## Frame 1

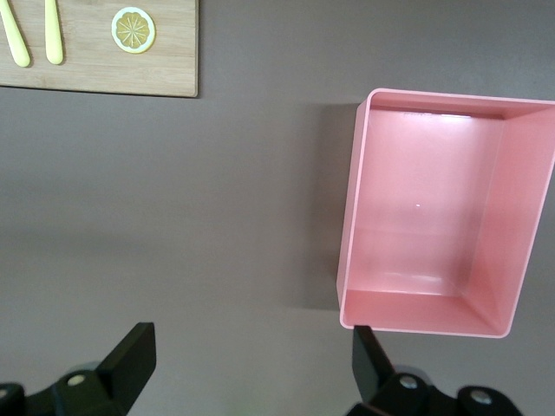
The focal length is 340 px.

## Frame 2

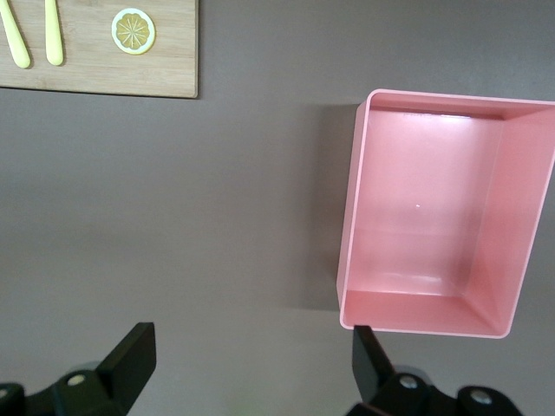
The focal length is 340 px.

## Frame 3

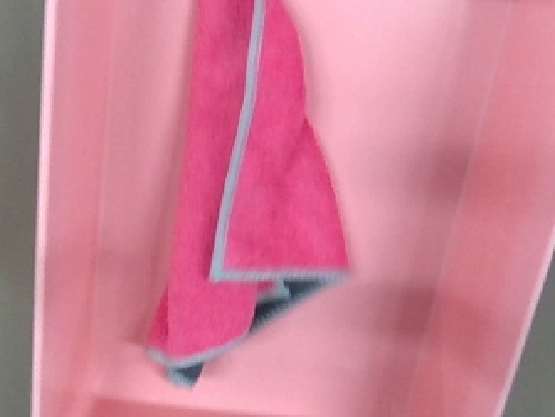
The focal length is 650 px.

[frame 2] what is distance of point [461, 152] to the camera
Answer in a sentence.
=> I'd estimate 20.1in.
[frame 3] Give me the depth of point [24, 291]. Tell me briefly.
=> Somewhere near 16.3in.
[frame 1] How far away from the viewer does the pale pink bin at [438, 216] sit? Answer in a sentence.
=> That's 21.0in.
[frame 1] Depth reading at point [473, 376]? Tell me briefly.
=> Close to 23.7in.
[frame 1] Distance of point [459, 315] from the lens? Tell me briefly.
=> 20.2in from the camera.
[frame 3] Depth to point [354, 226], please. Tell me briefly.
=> 16.3in.
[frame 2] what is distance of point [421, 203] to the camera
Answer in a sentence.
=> Its depth is about 20.9in.
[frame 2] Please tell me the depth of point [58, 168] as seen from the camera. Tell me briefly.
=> 20.7in.
